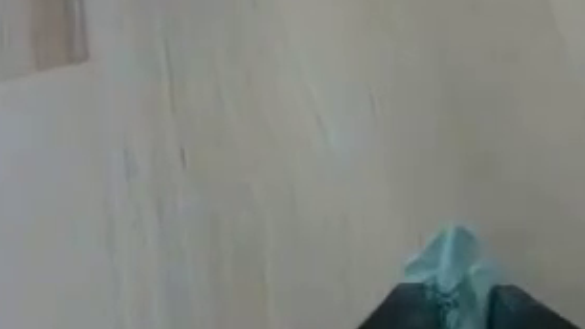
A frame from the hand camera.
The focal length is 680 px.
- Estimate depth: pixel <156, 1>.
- roughly 14.1 centimeters
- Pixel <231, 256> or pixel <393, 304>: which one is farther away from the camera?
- pixel <231, 256>
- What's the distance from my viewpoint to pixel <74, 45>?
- roughly 14.0 centimeters
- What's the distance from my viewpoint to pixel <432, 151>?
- roughly 11.9 centimeters
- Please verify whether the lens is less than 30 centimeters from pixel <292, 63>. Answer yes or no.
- yes
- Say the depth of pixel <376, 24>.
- roughly 13.1 centimeters
